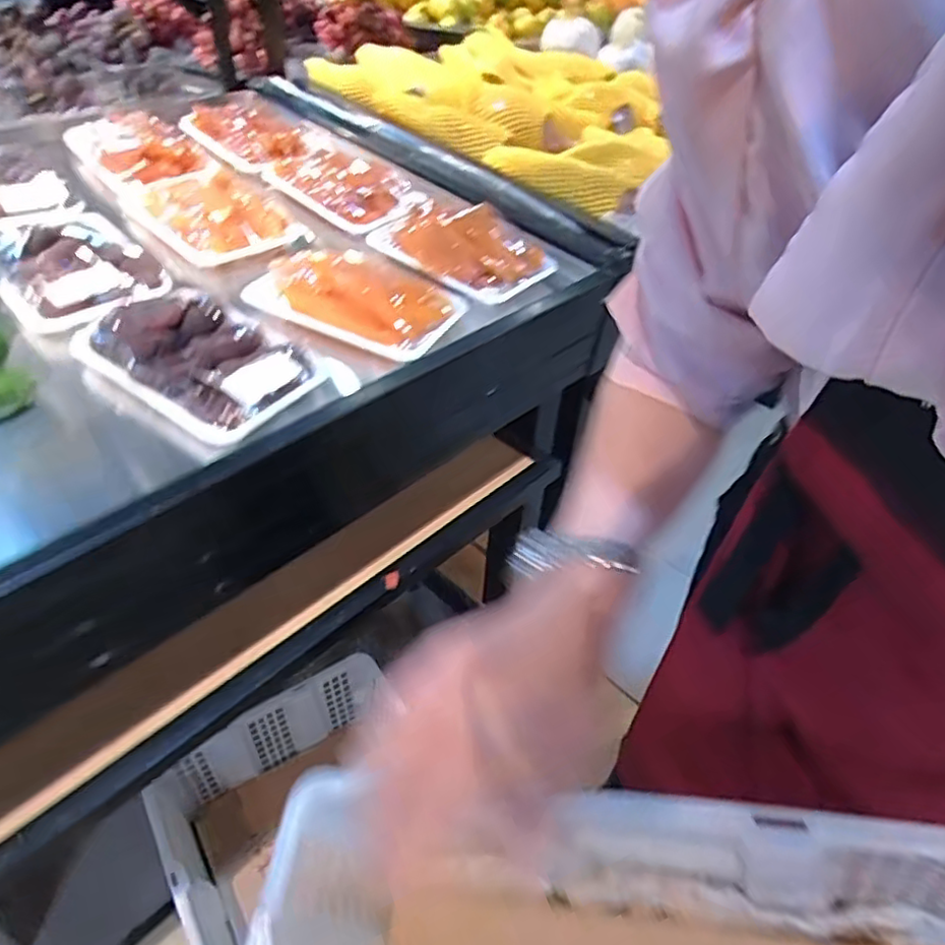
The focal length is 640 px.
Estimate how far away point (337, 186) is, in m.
0.745
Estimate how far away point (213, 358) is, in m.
0.492
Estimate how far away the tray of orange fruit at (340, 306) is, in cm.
59.5
